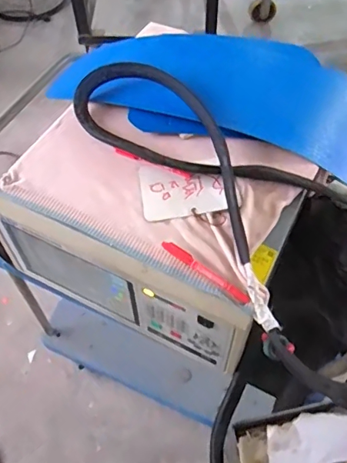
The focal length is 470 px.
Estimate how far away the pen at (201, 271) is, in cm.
63.7
